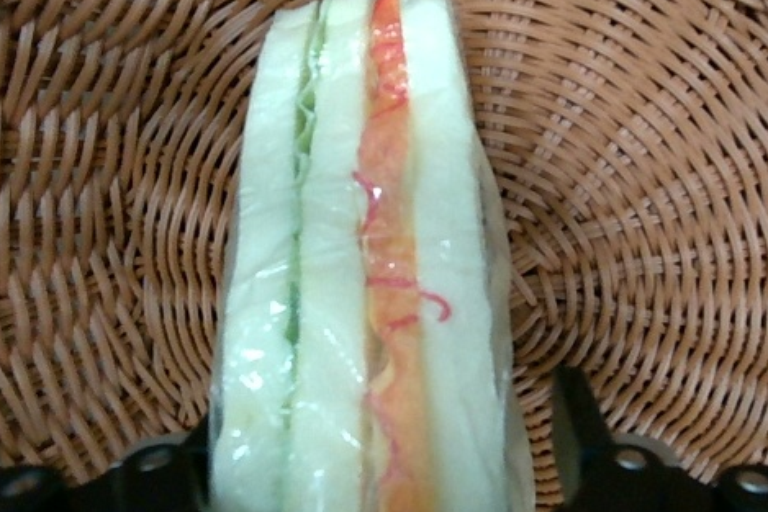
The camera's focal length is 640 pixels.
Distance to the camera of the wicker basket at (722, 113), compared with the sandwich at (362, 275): farther.
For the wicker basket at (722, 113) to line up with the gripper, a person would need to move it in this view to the left.
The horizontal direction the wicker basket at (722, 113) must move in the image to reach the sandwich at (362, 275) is left.
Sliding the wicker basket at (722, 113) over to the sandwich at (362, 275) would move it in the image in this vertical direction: down.
